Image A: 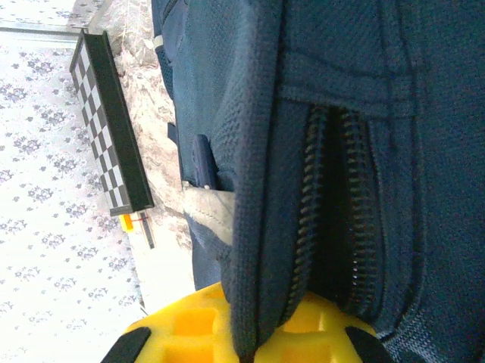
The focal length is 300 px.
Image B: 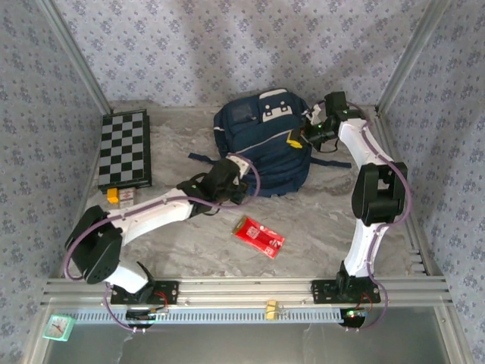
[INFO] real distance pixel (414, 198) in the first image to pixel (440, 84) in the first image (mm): 26
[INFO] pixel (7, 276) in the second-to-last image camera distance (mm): 647
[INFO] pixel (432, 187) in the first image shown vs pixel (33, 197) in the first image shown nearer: pixel (432, 187) in the first image shown
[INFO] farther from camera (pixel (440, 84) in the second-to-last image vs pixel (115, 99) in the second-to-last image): pixel (115, 99) in the second-to-last image
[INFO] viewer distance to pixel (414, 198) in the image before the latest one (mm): 67
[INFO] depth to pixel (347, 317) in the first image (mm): 66
